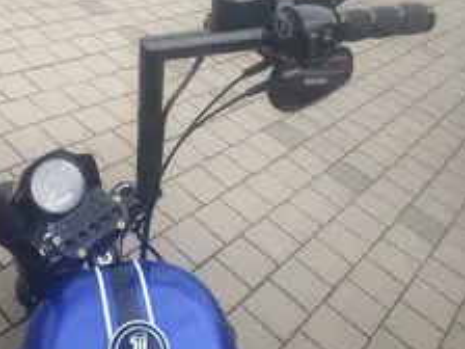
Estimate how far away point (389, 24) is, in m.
0.702
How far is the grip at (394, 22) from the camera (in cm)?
72.0
